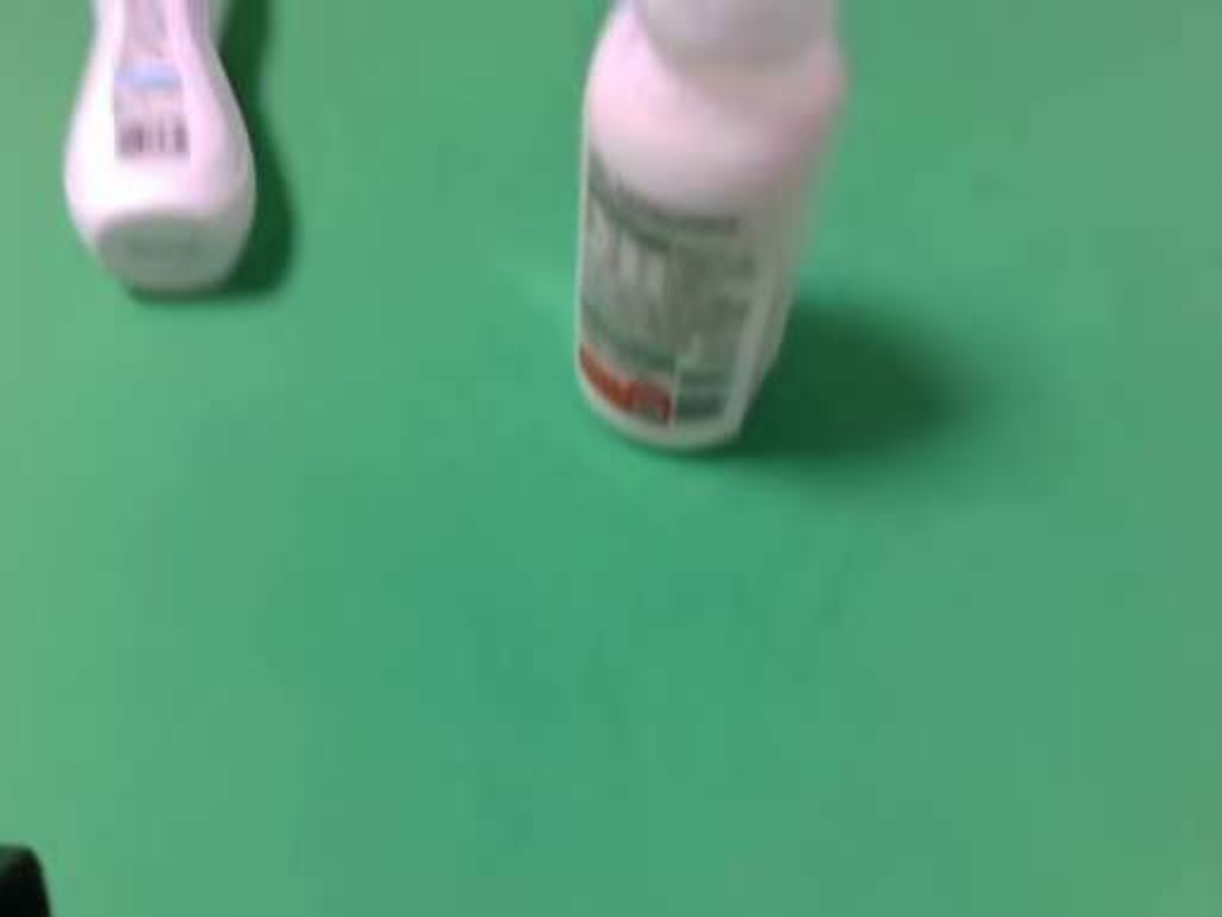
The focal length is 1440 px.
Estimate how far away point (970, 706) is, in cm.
32.9
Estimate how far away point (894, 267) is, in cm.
39.5
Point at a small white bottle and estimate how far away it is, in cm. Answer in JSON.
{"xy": [711, 105], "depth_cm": 26.1}
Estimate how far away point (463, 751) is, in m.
0.326
